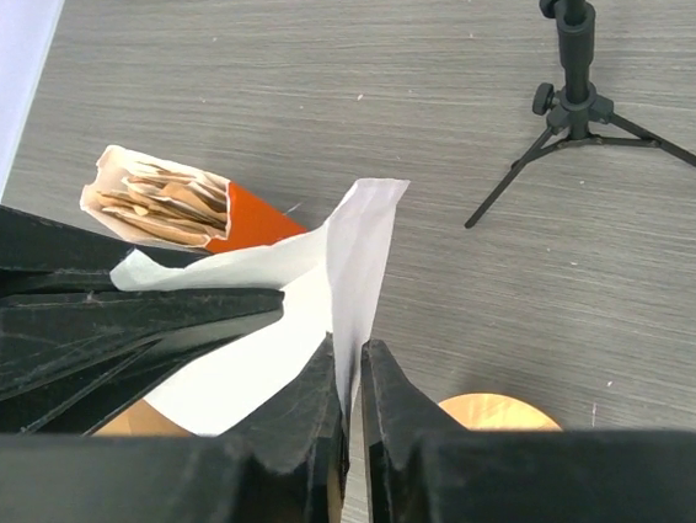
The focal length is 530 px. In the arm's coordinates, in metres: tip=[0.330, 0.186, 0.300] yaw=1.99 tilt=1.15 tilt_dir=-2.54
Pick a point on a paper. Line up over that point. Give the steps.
Paper: at (306, 263)
Where the gripper would land: (499, 391)
Offset right in the image: about -0.012 m
Offset up in the image: about 0.025 m
Image right, in the arm's axes = (cos(yaw), sin(yaw)) = (cos(1.99), sin(1.99)) = (-0.407, 0.913)
Image up, in the arm's axes = (-sin(yaw), cos(yaw)) = (-0.913, -0.407)
Move = offset right * image right + offset up * image up = -0.012 * (-0.407, 0.913) + 0.025 * (-0.913, -0.407) = (-0.018, -0.021) m
Target = tip + move = (0.330, 0.186) + (-0.018, -0.021) = (0.312, 0.165) m
Distance to move = sqrt((-0.018)^2 + (-0.021)^2) = 0.028 m
Lined up before moving (within 0.02 m)? 0.028 >= 0.02, so no
